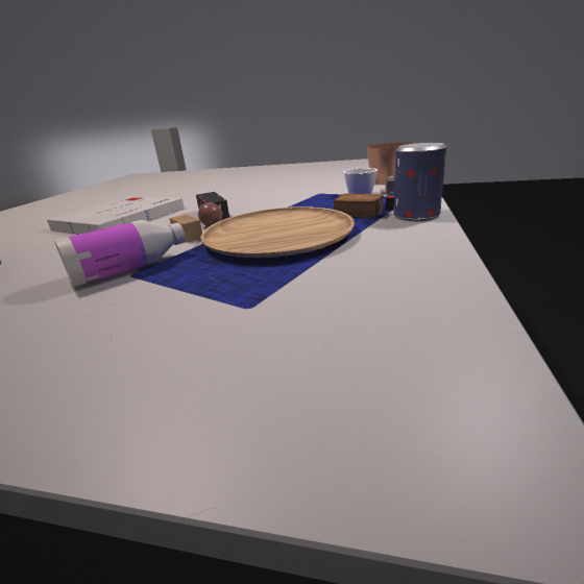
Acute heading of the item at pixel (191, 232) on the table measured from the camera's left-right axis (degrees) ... 53
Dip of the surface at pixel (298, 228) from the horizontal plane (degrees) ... 0
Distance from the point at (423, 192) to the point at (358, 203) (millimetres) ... 107
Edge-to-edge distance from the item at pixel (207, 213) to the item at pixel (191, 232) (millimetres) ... 21
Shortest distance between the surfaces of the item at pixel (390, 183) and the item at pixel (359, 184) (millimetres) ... 26
